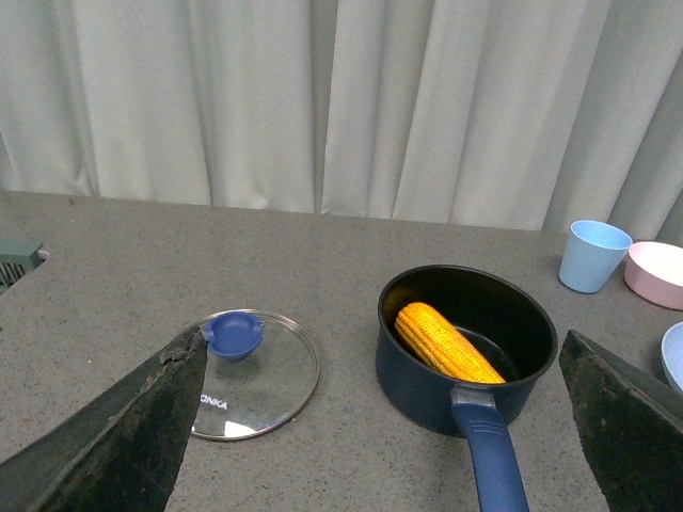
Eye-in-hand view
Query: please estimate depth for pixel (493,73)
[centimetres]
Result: 61.2
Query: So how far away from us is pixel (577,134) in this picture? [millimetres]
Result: 680
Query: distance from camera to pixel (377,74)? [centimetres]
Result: 61.2
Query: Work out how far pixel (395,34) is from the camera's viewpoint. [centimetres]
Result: 59.2
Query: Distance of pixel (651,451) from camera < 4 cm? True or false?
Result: False
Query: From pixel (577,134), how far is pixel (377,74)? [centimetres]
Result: 34.3
